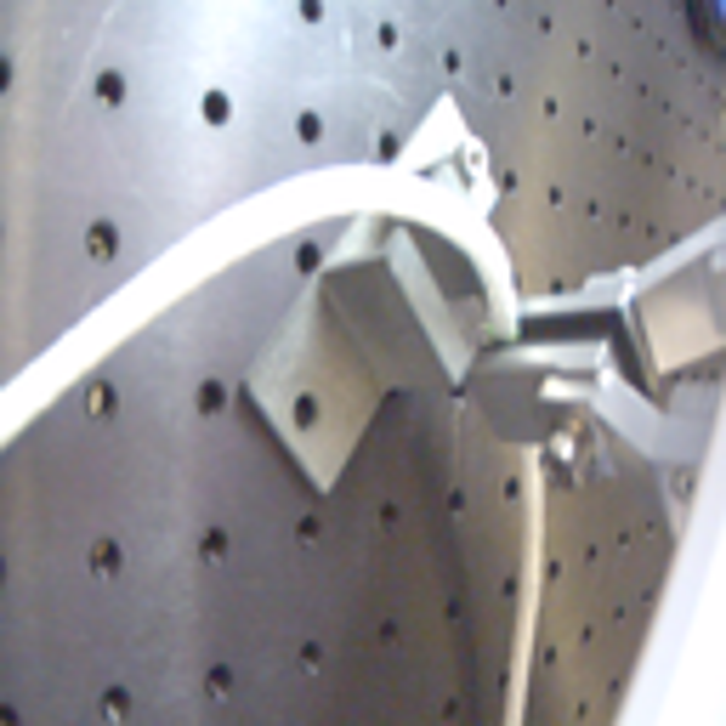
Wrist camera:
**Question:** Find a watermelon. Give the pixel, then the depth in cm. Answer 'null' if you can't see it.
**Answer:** null

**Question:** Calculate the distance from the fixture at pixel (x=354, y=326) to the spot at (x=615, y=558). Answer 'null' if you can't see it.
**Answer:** Approximately 14.6 centimetres

